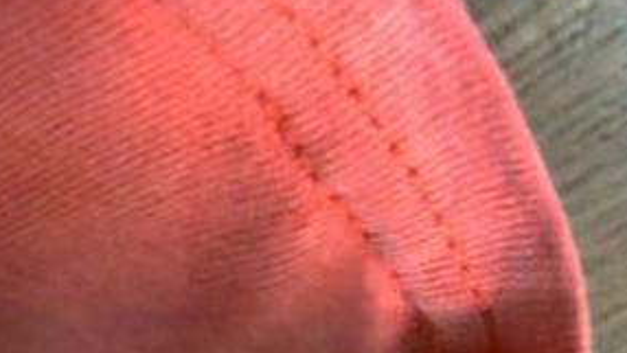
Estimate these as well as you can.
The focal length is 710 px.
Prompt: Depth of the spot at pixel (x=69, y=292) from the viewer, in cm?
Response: about 6.8 cm

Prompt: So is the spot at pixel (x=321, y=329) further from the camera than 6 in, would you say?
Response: no

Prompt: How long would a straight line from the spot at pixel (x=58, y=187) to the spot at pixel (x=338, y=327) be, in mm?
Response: about 31 mm

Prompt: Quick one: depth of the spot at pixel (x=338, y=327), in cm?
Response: about 7.1 cm

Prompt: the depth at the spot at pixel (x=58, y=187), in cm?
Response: about 6.0 cm

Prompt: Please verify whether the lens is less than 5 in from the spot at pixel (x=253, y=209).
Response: yes

